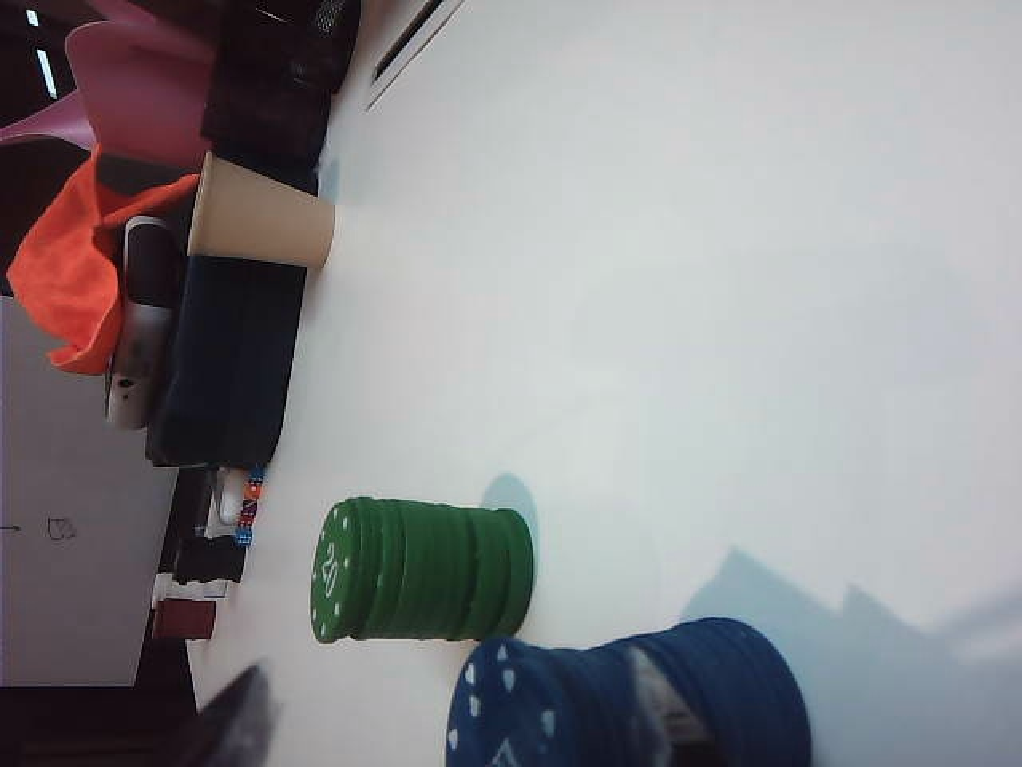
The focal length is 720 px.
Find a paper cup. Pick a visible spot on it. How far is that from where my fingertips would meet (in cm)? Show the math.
Where the fingertips would meet: at (452, 664), depth: about 9.6 cm
Paper cup: at (265, 222), depth: about 51.6 cm
Forward = object depth - fingertip depth = 51.6 - 9.6 = 42.0 cm
Right of the fingertips: about -17.1 cm
Down from the fingertips: about -14.9 cm
Distance = sqrt(forward^2 + right^2 + down^2) = sqrt(42.0^2 + (-17.1)^2 + (-14.9)^2) = 47.7 cm
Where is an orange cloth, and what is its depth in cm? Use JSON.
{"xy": [80, 288], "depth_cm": 59.6}
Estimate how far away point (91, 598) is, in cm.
207.8
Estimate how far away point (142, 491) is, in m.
2.135
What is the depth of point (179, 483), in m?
2.158
